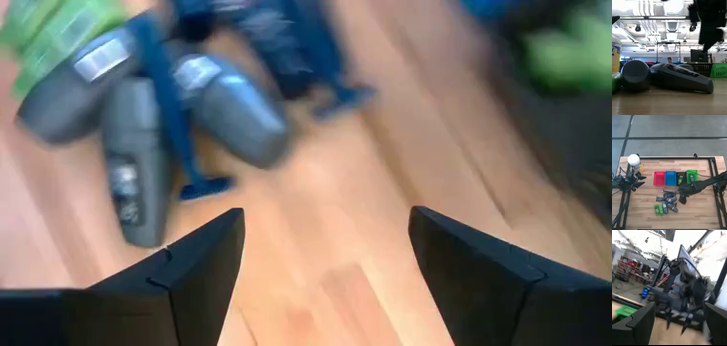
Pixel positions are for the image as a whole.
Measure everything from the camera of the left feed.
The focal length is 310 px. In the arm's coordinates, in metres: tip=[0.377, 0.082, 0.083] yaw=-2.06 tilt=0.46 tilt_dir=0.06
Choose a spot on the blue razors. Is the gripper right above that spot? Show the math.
Blue razors: at (181, 116)
Where the gripper would land: (357, 206)
Error right in the picture ≈ -0.107 m
Error up in the picture ≈ 0.057 m
Picture right, in the arm's axes = (cos(yaw), sin(yaw)) = (cos(-2.06), sin(-2.06)) = (-0.470, -0.883)
Picture up, in the arm's axes = (-sin(yaw), cos(yaw)) = (0.883, -0.470)
Move = error right · picture right + error up · picture up = -0.107 · (-0.470, -0.883) + 0.057 · (0.883, -0.470) = (0.101, 0.068) m
Target = tip + move = (0.377, 0.082) + (0.101, 0.068) = (0.478, 0.150) m
Length of the move = √(0.101² + 0.068²) = 0.122 m
Lined up (within 0.02 m)? 0.122 ≥ 0.02, so no
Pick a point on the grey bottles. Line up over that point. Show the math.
Grey bottles: at (234, 106)
Where the gripper would land: (357, 206)
Error right in the picture ≈ -0.068 m
Error up in the picture ≈ 0.060 m
Picture right, in the arm's axes = (cos(yaw), sin(yaw)) = (cos(-2.06), sin(-2.06)) = (-0.470, -0.883)
Picture up, in the arm's axes = (-sin(yaw), cos(yaw)) = (0.883, -0.470)
Move = error right · picture right + error up · picture up = -0.068 · (-0.470, -0.883) + 0.060 · (0.883, -0.470) = (0.085, 0.032) m
Target = tip + move = (0.377, 0.082) + (0.085, 0.032) = (0.462, 0.114) m
Length of the move = √(0.085² + 0.032²) = 0.091 m
Already lined up (within 0.02 m)? 0.091 ≥ 0.02, so no
